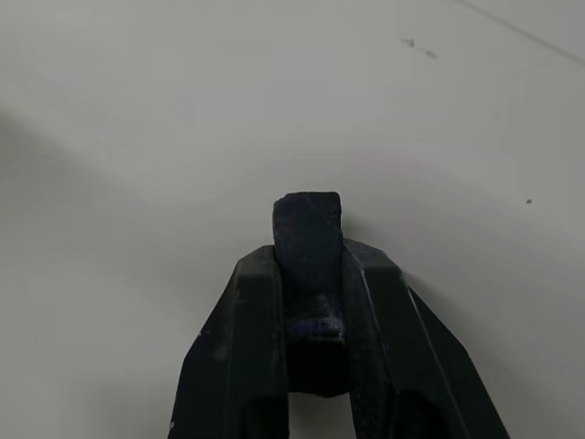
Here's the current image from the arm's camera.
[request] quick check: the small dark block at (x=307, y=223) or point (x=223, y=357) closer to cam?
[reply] Point (x=223, y=357)
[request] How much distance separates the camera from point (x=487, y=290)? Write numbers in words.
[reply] Eleven centimetres
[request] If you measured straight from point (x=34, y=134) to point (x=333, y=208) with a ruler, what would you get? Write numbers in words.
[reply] Nine centimetres
